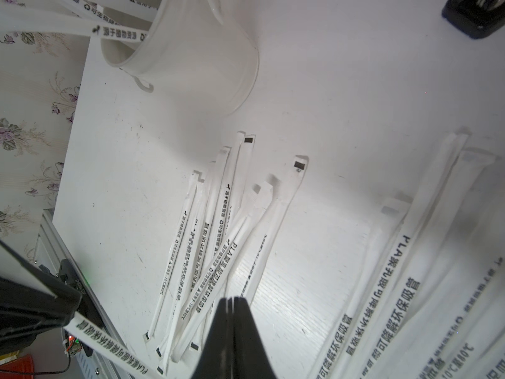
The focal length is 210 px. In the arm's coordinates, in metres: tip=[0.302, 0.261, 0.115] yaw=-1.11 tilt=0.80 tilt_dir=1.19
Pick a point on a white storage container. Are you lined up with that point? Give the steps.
White storage container: pixel (192, 58)
Spot straight below the gripper: (302, 262)
Gap right in the image ≈ -0.056 m
Gap up in the image ≈ 0.151 m
Image right, in the arm's axes = (cos(yaw), sin(yaw)) = (cos(-1.11), sin(-1.11)) = (0.445, -0.896)
Image up, in the arm's axes = (-sin(yaw), cos(yaw)) = (0.896, 0.445)
Move = gap right * image right + gap up * image up = -0.056 * (0.445, -0.896) + 0.151 * (0.896, 0.445) = (0.110, 0.117) m
New position = tip + move = (0.302, 0.261) + (0.110, 0.117) = (0.412, 0.378) m
Length of the move = sqrt(0.110^2 + 0.117^2) = 0.161 m
Lined up (within 0.02 m)? 0.161 >= 0.02, so no
